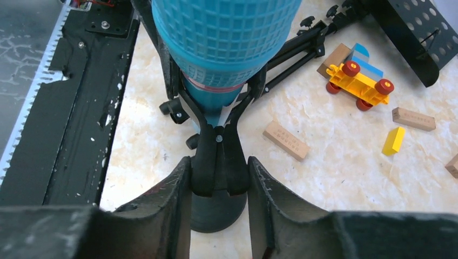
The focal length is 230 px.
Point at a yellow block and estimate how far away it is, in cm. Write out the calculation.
Pixel: (395, 137)
Opposite edges: (388, 155), (399, 126)
Size in pixels = √((399 - 388)² + (155 - 126)²) = 31 px
Real size ≈ 5.4 cm
Distance from the camera = focal length · real size / size in pixels = 230 · 5.4 / 31 = 40.1 cm
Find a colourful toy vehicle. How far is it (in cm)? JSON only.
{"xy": [357, 77], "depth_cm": 40.0}
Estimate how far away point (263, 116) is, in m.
0.397
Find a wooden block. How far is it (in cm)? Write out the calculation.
Pixel: (277, 134)
Opposite edges: (267, 126), (305, 155)
Size in pixels = √((305 - 267)² + (155 - 126)²) = 48 px
Real size ≈ 7.5 cm
Distance from the camera = focal length · real size / size in pixels = 230 · 7.5 / 48 = 35.9 cm
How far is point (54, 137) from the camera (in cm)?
32.3
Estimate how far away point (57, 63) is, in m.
0.366
